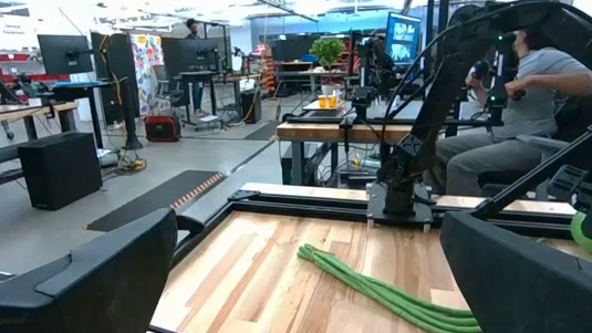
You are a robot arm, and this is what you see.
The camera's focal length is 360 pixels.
> Any idea how far the surface at (x=198, y=187) is from the surface at (x=154, y=193)?
In the real scene, the surface at (x=198, y=187) and the surface at (x=154, y=193) are separated by 41 cm, point to point.
> What is the distance between the camera and the surface at (x=120, y=312)?
The depth of the surface at (x=120, y=312) is 7 cm.
> Identify the one closer to the camera: the surface at (x=11, y=232) or the surface at (x=198, y=187).
Weighing the surface at (x=11, y=232) against the surface at (x=198, y=187) for camera distance, the nearer is the surface at (x=11, y=232).
> need distance the surface at (x=300, y=50) to the surface at (x=120, y=312)
Taking depth into account, the surface at (x=300, y=50) and the surface at (x=120, y=312) are 547 cm apart.
> Verify: the surface at (x=512, y=151) has smaller depth from the camera than the surface at (x=287, y=24). Return a boolean.
True
